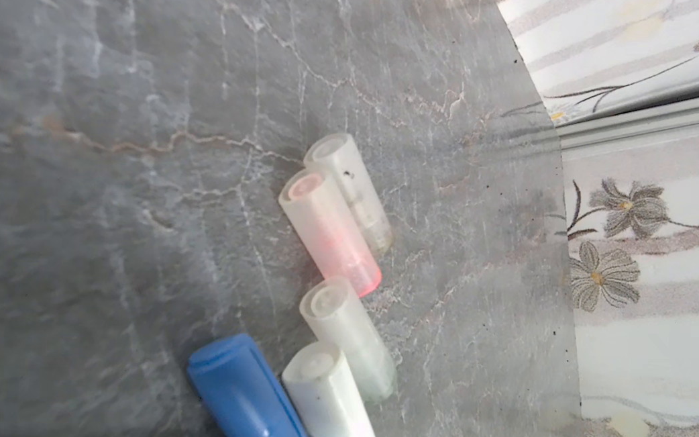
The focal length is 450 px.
how far away is point (104, 335) from the camera in this shot
A) 7.2 cm
B) 3.7 cm
A
Is the camera closer to point (258, 301) than to point (143, 246)?
A) Yes
B) No
B
Point (444, 93): less than 40 cm from camera?
A) No
B) Yes
B
How far back from the lens is point (408, 66)?
A) 20.6 cm
B) 13.7 cm
A
What depth would a depth sensor at the camera report for point (93, 108)?
A) 36.1 cm
B) 16.5 cm
C) 3.5 cm
D) 7.6 cm
D
Estimate the camera's range to point (154, 162).
A) 2.6 cm
B) 8.5 cm
C) 4.7 cm
B
